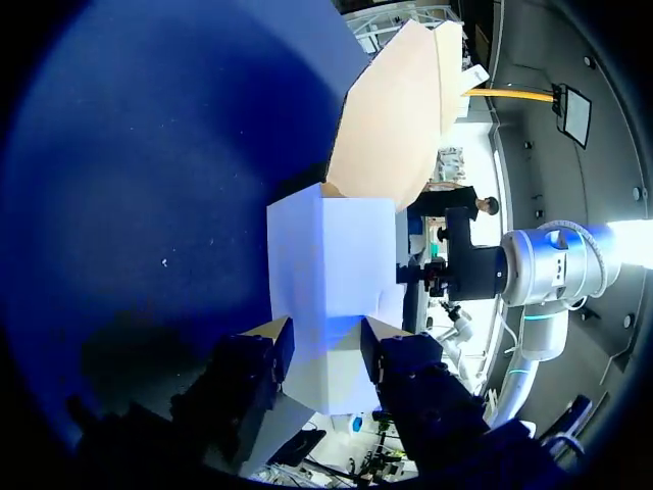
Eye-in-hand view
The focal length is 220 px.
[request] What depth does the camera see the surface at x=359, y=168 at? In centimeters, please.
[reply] 13.3
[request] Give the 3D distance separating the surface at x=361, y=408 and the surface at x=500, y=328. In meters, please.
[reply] 5.398
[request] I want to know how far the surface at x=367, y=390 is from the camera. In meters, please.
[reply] 0.111
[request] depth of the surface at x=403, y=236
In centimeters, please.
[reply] 62.1
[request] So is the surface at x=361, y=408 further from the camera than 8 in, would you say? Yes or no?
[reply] No.
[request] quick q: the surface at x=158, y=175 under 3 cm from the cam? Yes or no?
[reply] No.
